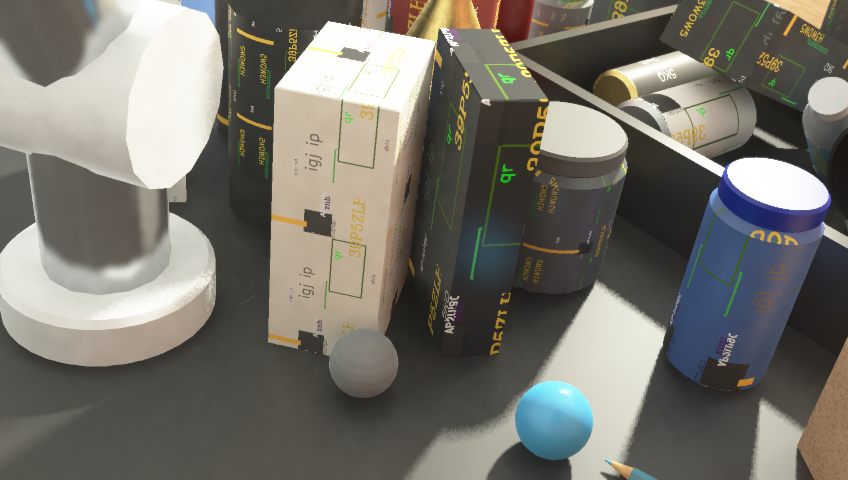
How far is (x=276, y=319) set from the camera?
0.582 metres

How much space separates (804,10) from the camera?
3338 millimetres

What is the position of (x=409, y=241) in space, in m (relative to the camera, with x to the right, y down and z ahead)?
(-0.010, 0.001, 0.640)

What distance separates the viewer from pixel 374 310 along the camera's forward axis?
0.563 m

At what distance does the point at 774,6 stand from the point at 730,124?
0.333 feet

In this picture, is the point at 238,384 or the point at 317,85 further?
the point at 238,384

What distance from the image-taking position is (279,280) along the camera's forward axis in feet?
1.854

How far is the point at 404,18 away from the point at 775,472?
414mm

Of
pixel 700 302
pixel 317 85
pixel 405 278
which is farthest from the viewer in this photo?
pixel 405 278

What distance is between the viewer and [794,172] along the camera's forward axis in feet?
1.846

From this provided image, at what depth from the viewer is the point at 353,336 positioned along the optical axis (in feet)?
1.800

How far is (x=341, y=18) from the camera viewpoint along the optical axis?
61.4cm

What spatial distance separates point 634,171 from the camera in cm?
73.7

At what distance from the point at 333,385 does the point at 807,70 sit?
0.481 meters

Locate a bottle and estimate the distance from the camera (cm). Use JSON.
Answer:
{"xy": [825, 119], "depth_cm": 71.6}

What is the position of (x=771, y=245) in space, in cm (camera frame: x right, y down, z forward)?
(19.2, 0.3, 53.5)

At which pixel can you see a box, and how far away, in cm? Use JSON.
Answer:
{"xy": [345, 183], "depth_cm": 51.9}

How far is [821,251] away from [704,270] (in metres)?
0.114

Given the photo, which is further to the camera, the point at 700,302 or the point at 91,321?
the point at 700,302
